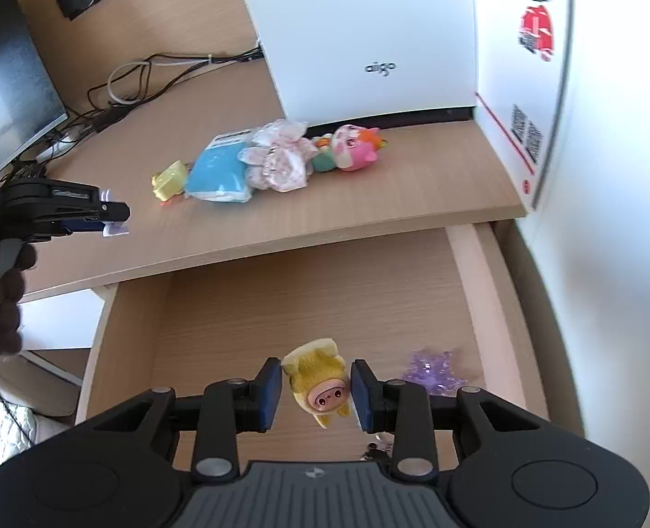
1. Does pixel (468, 41) or pixel (317, 370) sit farther from the camera? Tell me briefly.
Between pixel (468, 41) and pixel (317, 370), the more distant from the lens is pixel (468, 41).
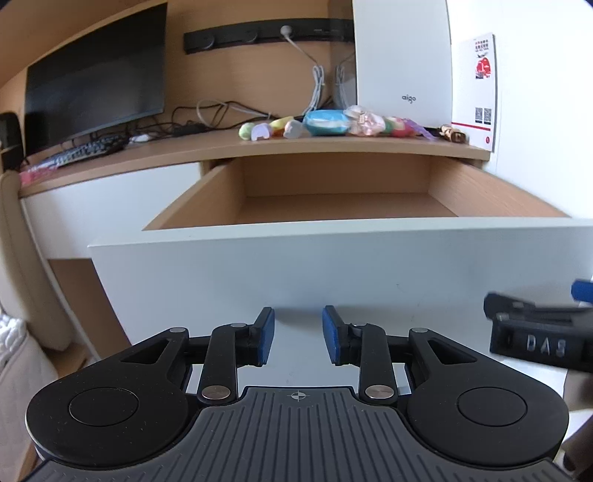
2. Does pixel (282, 122) or pixel (266, 26) sit farther from the camera? Tell me briefly.
Between pixel (282, 122) and pixel (266, 26), the more distant from the lens is pixel (266, 26).
